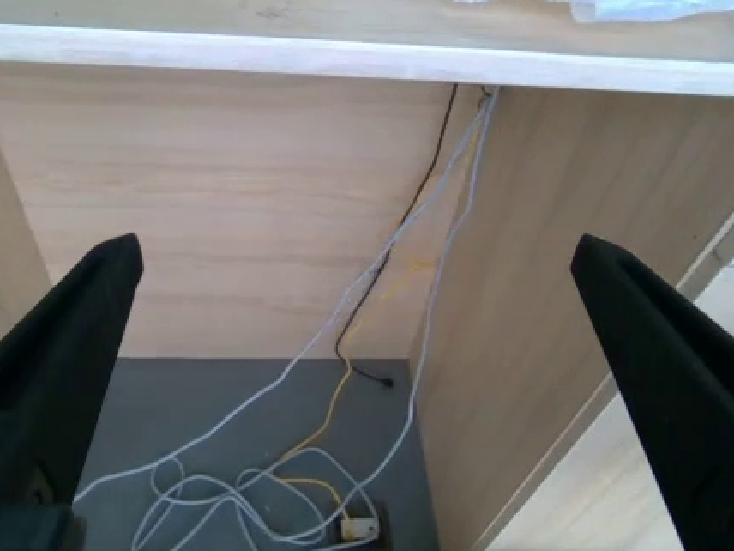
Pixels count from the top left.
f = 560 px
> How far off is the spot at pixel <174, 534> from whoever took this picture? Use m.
It's roughly 1.025 m from the lens.
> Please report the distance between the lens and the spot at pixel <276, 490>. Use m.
Depth: 1.100 m.
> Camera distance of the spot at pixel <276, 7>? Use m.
I'd estimate 0.321 m.
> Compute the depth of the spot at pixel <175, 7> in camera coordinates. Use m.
Estimated at 0.306 m.
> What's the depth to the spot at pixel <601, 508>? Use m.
Close to 0.786 m.
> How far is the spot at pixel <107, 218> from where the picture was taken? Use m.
Somewhere near 0.958 m.
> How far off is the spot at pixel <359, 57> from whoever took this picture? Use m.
0.296 m from the camera.
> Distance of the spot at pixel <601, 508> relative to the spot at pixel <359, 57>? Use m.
Around 0.713 m.
